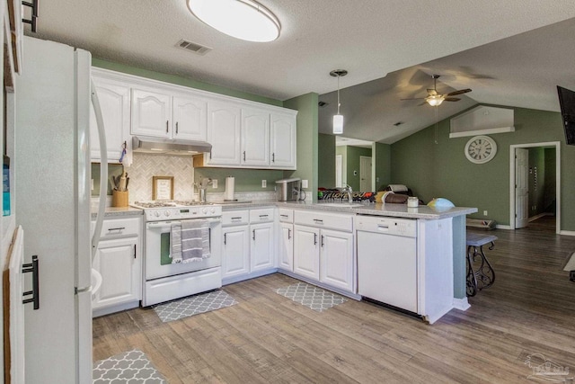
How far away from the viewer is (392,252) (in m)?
2.68

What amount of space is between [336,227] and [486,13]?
208cm

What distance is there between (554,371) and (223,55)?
3483 mm

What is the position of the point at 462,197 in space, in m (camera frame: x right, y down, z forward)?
(4.75, 0.15, 8.55)

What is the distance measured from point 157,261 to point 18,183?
1.89 meters

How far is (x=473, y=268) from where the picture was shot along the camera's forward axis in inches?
160

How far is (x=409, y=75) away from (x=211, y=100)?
13.0 feet

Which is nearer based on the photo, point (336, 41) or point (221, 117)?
point (336, 41)

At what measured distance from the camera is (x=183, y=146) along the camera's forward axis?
10.5ft

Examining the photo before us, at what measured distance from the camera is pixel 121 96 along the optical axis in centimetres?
296

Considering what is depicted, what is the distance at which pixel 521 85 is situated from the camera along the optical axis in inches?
203

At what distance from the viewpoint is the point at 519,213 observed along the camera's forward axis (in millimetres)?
7617

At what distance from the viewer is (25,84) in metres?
1.12

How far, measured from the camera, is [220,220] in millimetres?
3246

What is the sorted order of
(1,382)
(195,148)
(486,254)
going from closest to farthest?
(1,382) < (195,148) < (486,254)

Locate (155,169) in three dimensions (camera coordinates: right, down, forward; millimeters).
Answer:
(-1456, -248, 3480)

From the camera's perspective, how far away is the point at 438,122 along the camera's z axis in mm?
9070

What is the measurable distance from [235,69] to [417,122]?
6.95 meters

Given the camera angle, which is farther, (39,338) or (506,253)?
(506,253)

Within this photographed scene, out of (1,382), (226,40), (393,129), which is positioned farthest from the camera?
(393,129)

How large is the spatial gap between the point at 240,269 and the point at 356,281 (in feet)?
4.19

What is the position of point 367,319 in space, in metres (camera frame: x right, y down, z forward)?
(0.66, 1.05, 2.60)

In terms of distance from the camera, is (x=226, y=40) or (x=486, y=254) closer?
(x=226, y=40)
